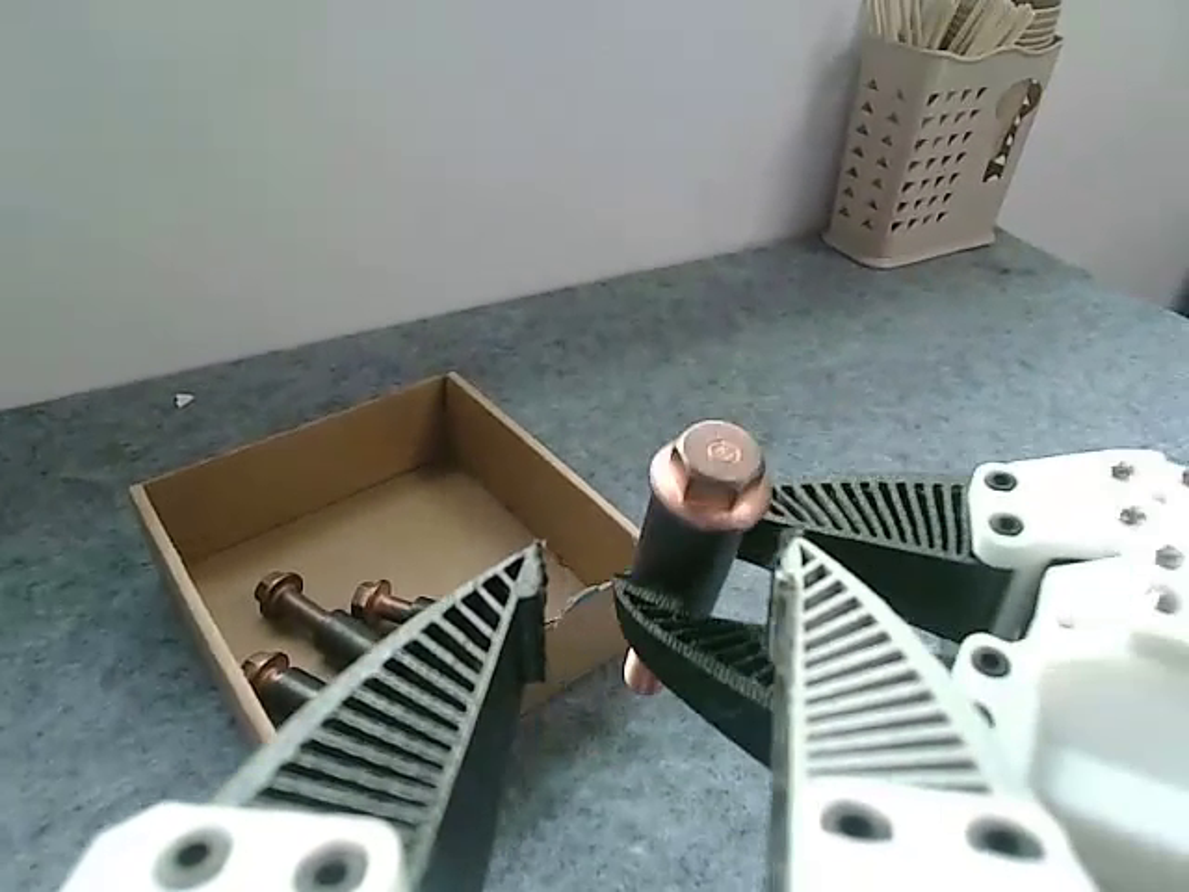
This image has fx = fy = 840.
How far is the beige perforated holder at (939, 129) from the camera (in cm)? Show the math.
Real size ~ 15.1 cm
Opposite edges: (917, 260), (959, 56)
Size in pixels = sqrt((959 - 917)**2 + (260 - 56)**2) = 208 px
Depth = focal length * real size / size in pixels = 840 * 15.1 / 208 = 61.0 cm
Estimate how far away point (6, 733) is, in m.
0.302
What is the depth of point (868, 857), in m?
0.072
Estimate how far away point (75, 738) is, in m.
0.302
